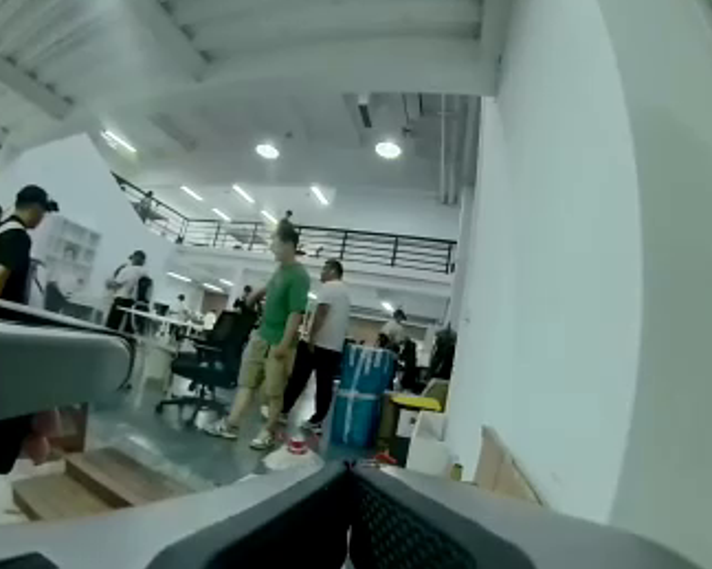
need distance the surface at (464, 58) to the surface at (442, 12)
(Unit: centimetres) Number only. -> 31.3
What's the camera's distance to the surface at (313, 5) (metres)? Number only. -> 1.658
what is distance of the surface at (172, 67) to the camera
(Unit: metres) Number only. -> 2.079
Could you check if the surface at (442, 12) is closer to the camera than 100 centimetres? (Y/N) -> N.
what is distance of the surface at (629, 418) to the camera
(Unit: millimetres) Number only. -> 222
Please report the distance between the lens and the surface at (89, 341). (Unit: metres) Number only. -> 0.116
